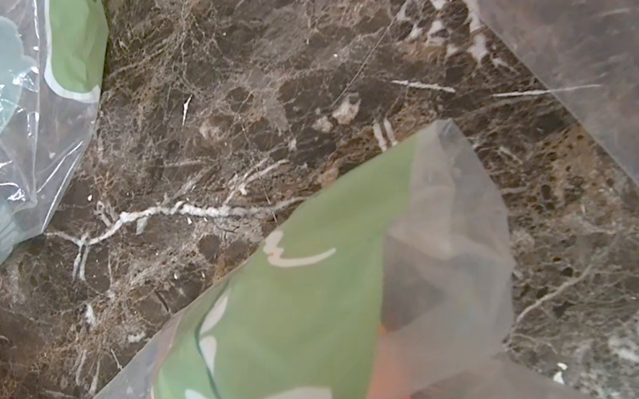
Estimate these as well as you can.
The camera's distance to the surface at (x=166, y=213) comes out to 30 centimeters.
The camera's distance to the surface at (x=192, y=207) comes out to 29 centimeters.
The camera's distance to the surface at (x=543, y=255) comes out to 21 centimeters.
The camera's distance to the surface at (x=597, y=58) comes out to 21 centimeters.
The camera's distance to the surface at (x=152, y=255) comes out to 30 centimeters.
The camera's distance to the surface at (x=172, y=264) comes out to 30 centimeters.
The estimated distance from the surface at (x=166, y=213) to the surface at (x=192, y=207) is 2 centimeters.
